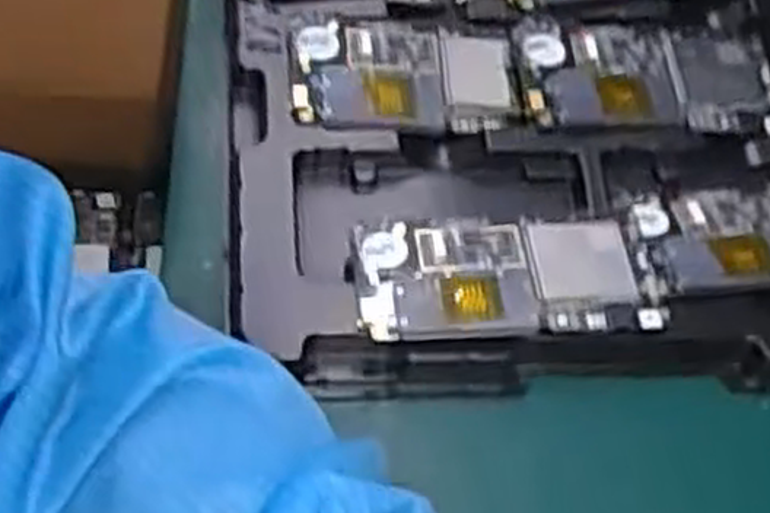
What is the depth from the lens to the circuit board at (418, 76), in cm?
55.3
